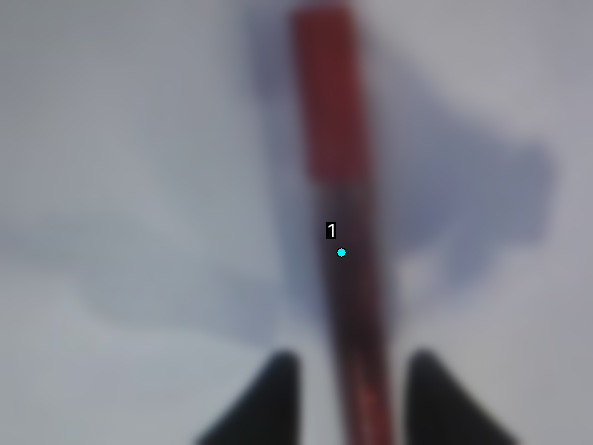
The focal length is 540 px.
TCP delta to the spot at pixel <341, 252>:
left by 3 mm, then up by 27 mm, then forward by 14 mm
